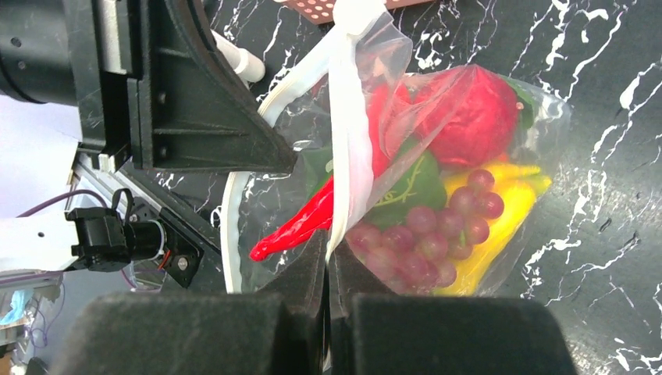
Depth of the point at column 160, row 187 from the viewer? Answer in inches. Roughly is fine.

23 in

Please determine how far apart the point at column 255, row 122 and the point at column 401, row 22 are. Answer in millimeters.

283 mm

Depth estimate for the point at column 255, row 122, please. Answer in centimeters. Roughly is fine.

19 cm

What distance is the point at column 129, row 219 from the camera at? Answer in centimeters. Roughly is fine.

59 cm

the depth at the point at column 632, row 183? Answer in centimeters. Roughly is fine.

28 cm

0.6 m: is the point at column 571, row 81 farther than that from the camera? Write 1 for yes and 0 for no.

0

